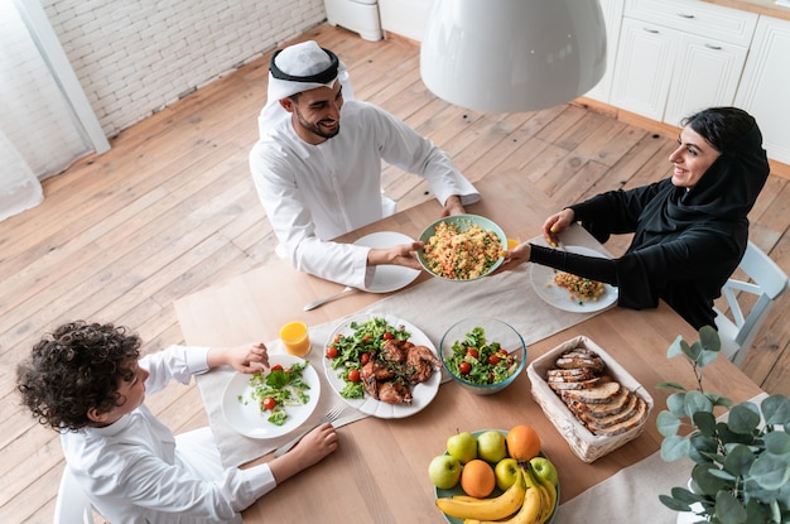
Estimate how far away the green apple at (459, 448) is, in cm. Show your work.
Edge pixels: (463, 431), (463, 464)
Physical size ≈ 7.0 cm
Size in pixels = 464 - 431 = 33 px
Focal length ≈ 610 px
Distance from the camera = focal length · physical size / size in pixels = 610 · 7.0 / 33 = 129.4 cm
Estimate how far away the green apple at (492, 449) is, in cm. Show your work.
Edge pixels: (494, 430), (494, 464)
Physical size ≈ 7.2 cm
Size in pixels = 464 - 430 = 34 px
Distance from the camera = focal length · physical size / size in pixels = 610 · 7.2 / 34 = 129.2 cm
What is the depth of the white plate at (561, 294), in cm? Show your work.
Edge pixels: (532, 287), (616, 287)
Physical size ≈ 22.9 cm
Size in pixels = 616 - 532 = 84 px
Distance from the camera = focal length · physical size / size in pixels = 610 · 22.9 / 84 = 166.3 cm
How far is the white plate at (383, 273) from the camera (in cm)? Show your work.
Edge pixels: (380, 231), (393, 292)
Physical size ≈ 18.1 cm
Size in pixels = √((393 - 380)² + (292 - 231)²) = 62 px
Distance from the camera = focal length · physical size / size in pixels = 610 · 18.1 / 62 = 178.1 cm
